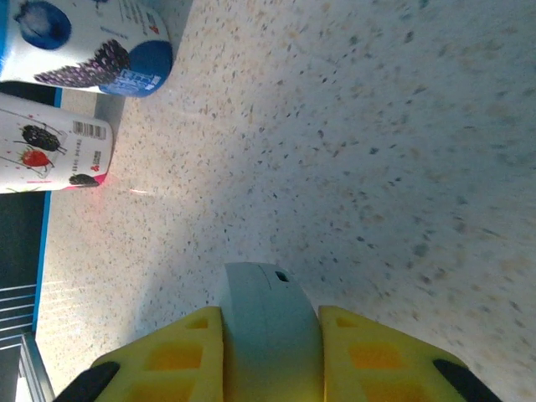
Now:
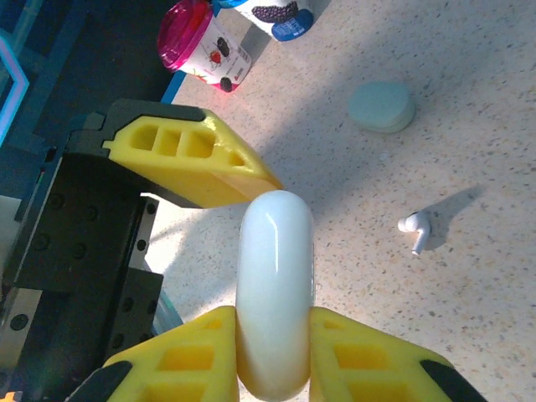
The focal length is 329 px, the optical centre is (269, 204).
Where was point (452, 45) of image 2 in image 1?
[467, 131]
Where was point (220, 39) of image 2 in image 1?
[28, 130]
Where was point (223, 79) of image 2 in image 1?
[73, 178]
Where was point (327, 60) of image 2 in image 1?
[207, 143]
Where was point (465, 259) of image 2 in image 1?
out of view
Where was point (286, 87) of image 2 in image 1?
[160, 191]
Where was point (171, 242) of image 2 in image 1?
out of view
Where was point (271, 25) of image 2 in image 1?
[96, 88]
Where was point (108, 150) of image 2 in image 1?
out of view
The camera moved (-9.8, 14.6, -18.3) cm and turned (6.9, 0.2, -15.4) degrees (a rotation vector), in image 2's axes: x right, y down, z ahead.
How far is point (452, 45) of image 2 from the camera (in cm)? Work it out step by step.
In image 1: (467, 131)
Lens distortion: small
With the camera's turn undone = (467, 131) rotated by (-6.9, -0.2, 15.4) degrees = (470, 225)
Shift in y = 225 - 45 = 180 px
Pixels from centre = 225 - 204 = 21 px
Depth = (focal length * move down - pixels from centre * move ahead) / shift = (329 * 14.6 - 21 * (-18.3)) / 180 = (4803.4 - (-384.3)) / 180 = 5187.7 / 180 = 28.8 cm
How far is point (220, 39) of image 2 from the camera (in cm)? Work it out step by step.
In image 1: (28, 130)
Lens distortion: small
With the camera's turn undone = (28, 130) rotated by (-6.9, -0.2, 15.4) degrees = (56, 111)
Shift in x = 56 - 220 = -164 px
Pixels from centre = 56 - 269 = -213 px
Depth = (focal length * move right - pixels from centre * move ahead) / shift = (329 * (-9.8) - (-213) * (-18.3)) / (-164) = (-3224.2 - 3897.9) / (-164) = -7122.1 / (-164) = 43.4 cm
